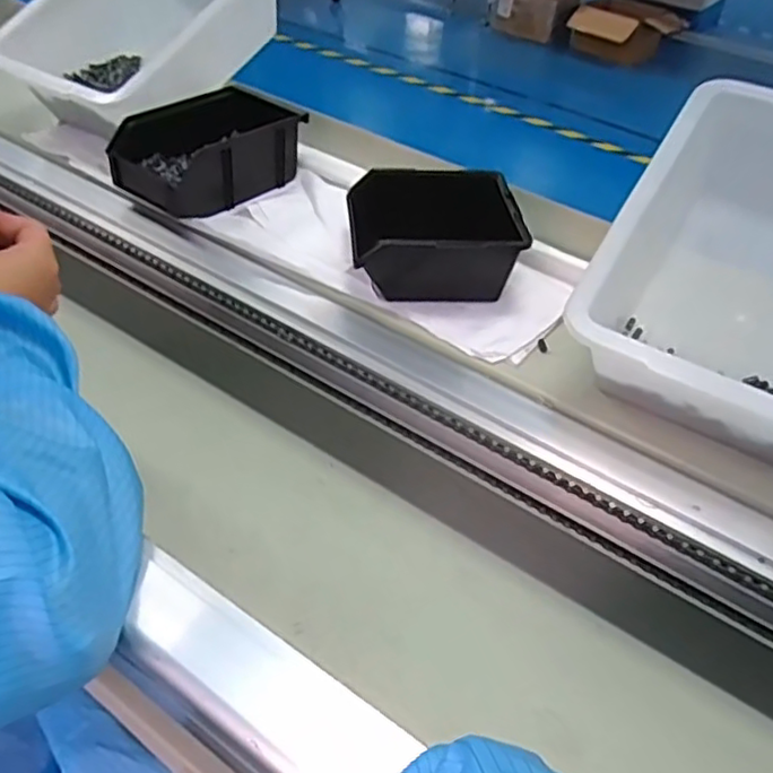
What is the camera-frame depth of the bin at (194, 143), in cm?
68.3
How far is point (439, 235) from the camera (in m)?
0.57
